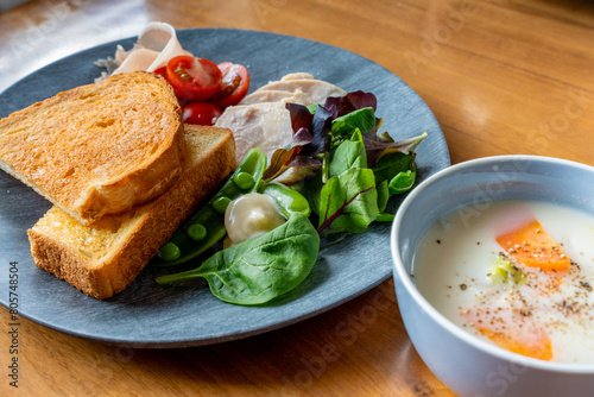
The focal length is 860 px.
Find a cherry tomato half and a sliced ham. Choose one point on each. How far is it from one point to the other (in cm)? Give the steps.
Cherry tomato half: at (194, 77), depth ≈ 46.1 cm
Sliced ham: at (272, 112), depth ≈ 43.4 cm
Offset in the image plane ≈ 4.8 cm
Depth offset = 46.1 − 43.4 = 2.7 cm
Distance = √(offset in the image plane² + depth offset²) = √(4.8² + 2.7²) = 5.5 cm
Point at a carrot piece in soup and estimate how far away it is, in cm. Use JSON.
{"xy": [522, 346], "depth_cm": 27.0}
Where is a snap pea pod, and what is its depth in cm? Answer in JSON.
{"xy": [212, 214], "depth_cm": 38.2}
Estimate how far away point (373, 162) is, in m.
0.389
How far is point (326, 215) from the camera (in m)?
0.364
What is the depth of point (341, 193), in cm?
36.5
